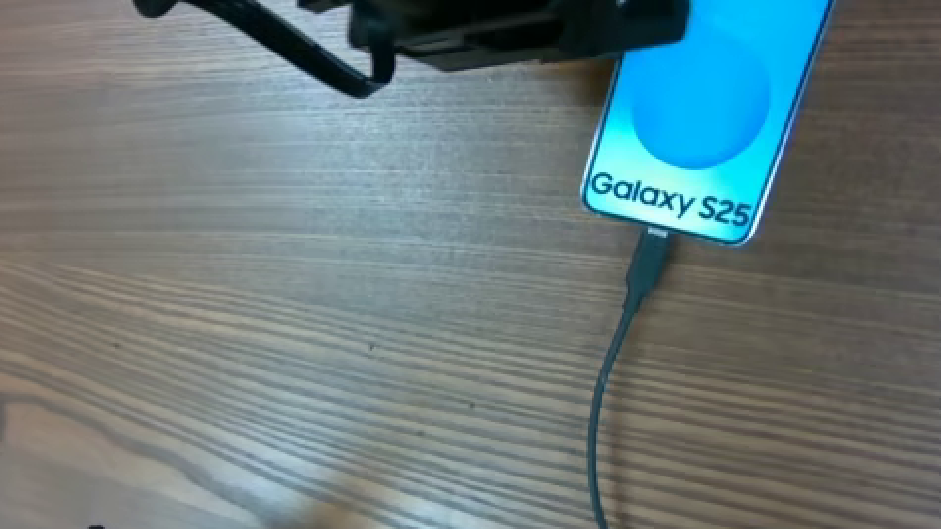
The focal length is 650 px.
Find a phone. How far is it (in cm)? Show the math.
Pixel: (706, 90)
Edges: (619, 63), (794, 122)
Apparent size = sqrt((794 - 619)^2 + (122 - 63)^2) = 185 px
Real size: about 7.2 cm
Depth = focal length * real size / apparent size = 650 * 7.2 / 185 = 25.3 cm
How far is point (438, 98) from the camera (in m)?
0.31
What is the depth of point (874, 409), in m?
0.25
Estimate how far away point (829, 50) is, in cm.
24.1
